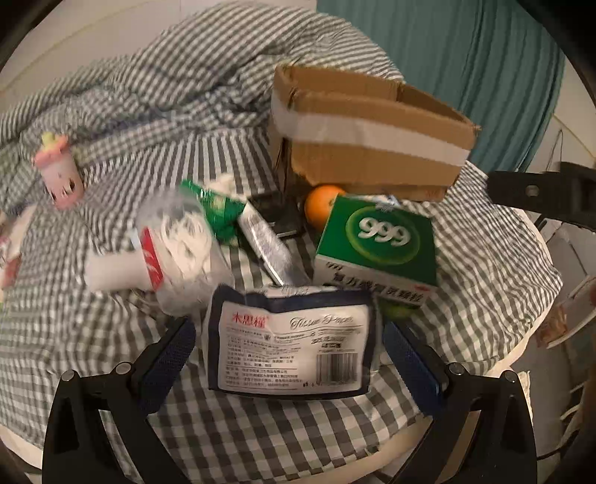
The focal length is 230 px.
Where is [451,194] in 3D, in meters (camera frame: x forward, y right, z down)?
(0.362, 0.322, -0.120)

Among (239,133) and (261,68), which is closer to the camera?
(261,68)

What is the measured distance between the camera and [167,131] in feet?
1.28

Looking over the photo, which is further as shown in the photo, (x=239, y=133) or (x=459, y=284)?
(x=239, y=133)

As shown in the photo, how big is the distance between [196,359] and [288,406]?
91mm

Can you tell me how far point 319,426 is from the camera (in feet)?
0.49

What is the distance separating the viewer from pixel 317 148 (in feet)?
0.76

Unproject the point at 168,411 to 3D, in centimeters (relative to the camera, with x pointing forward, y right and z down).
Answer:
(14.6, -10.7, 13.8)

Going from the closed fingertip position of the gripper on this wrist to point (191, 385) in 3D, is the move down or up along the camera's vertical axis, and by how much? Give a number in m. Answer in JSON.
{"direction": "down", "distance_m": 0.080}

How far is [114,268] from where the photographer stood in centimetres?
16.0

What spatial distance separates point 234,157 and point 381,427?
0.45 m

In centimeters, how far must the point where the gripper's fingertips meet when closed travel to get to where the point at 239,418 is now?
11.1

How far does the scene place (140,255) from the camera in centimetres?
17.6

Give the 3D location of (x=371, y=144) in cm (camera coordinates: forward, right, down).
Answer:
(22.8, 9.3, -12.6)

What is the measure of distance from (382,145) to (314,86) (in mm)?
197

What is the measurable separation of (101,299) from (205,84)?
0.42m

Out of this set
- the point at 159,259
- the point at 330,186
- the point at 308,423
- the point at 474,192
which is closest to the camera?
the point at 308,423

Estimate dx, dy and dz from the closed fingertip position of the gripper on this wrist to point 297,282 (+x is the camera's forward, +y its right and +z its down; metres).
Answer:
(0.089, 0.008, -0.008)

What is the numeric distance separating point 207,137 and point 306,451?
1.794 ft

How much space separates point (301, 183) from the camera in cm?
27.4

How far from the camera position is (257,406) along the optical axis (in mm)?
160

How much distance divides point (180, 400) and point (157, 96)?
1.645 feet

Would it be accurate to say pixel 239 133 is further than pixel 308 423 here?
Yes

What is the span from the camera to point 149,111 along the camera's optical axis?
0.34m

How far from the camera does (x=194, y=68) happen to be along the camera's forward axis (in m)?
0.30

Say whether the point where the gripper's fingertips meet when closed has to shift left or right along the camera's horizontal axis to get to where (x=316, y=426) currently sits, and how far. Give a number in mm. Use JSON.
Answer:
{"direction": "right", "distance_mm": 22}

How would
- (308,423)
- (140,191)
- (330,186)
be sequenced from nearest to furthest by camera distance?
(308,423)
(330,186)
(140,191)
